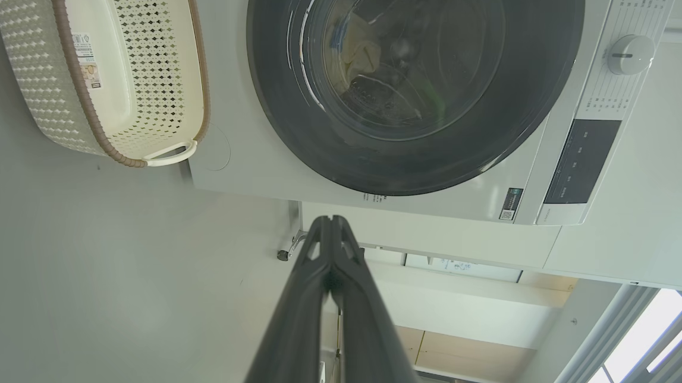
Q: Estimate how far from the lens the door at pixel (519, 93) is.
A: 42.7 centimetres
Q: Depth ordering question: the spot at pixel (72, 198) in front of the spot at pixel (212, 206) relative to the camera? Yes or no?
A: yes
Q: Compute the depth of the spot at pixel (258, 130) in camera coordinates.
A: 53.7 centimetres
